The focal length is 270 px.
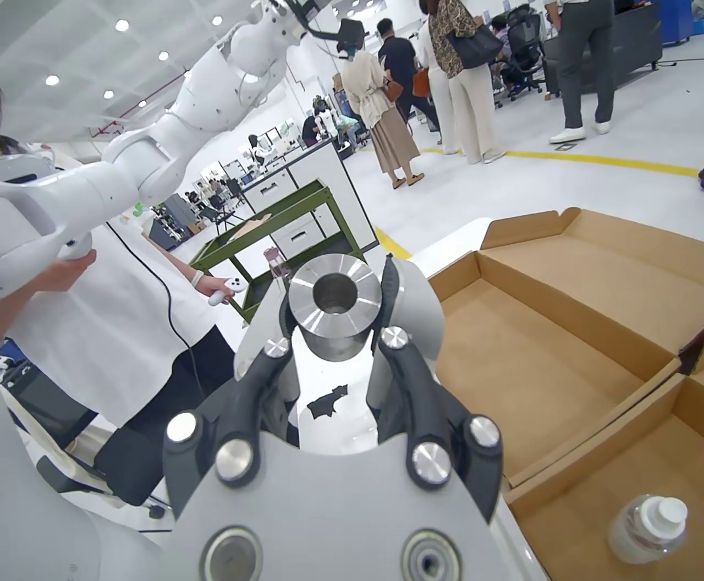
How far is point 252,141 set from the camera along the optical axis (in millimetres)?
5533

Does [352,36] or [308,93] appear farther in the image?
[308,93]

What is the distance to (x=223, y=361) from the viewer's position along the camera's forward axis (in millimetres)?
747

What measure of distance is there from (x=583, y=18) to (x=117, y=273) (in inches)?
113.14

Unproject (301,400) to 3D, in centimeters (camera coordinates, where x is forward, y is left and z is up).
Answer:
(52.3, 8.2, -24.0)

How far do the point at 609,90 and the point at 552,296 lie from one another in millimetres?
2515

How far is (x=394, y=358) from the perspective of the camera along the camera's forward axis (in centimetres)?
8.3

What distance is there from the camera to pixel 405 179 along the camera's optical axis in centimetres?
301.8

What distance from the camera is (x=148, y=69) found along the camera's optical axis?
4703 mm

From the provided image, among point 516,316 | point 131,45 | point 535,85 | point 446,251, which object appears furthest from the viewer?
point 131,45

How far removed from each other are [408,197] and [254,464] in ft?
9.098

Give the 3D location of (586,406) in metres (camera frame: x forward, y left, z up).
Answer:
(0.284, -0.285, -0.147)

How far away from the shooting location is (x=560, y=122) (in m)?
2.187

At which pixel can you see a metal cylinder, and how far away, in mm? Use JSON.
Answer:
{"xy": [335, 329], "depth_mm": 104}

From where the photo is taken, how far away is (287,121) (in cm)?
566.1

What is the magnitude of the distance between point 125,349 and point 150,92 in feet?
24.114

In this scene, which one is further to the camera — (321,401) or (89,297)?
(89,297)

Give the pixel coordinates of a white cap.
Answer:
(650, 527)

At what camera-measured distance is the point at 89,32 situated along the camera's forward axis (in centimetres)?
320.3
